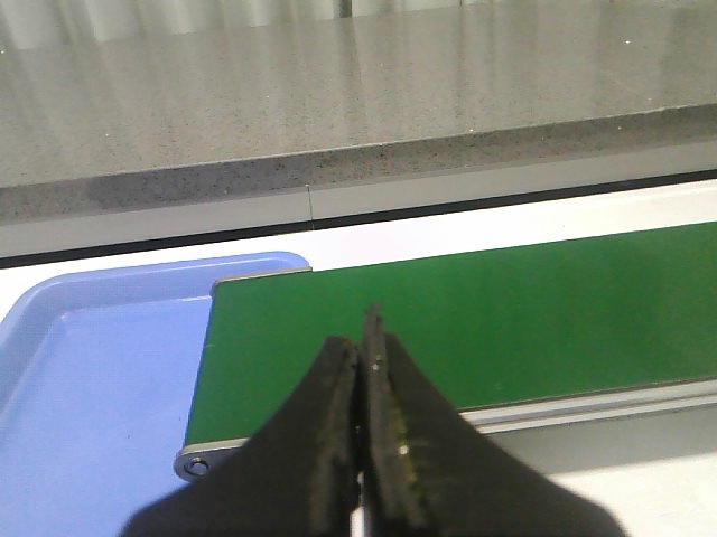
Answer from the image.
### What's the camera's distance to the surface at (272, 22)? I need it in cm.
around 108.6 centimetres

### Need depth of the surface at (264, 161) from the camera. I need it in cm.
around 56.6 centimetres

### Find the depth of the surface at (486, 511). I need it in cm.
around 5.8 centimetres

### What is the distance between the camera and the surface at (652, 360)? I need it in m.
around 0.330 metres

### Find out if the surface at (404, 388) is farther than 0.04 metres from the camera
yes

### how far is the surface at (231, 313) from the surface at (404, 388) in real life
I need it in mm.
around 332 millimetres

